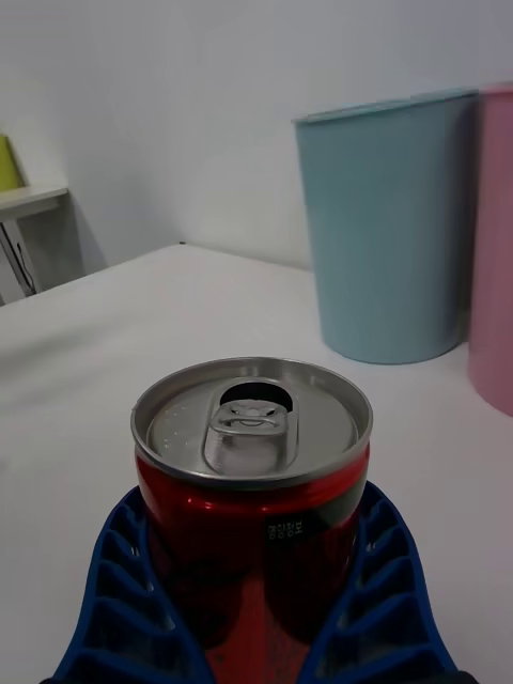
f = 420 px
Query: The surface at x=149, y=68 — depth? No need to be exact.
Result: 79 centimeters.
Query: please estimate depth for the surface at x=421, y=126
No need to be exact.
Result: 30 centimeters.
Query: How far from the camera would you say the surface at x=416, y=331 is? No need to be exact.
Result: 39 centimeters.
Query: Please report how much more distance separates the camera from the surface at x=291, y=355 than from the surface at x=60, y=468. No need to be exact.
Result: 10 centimeters.
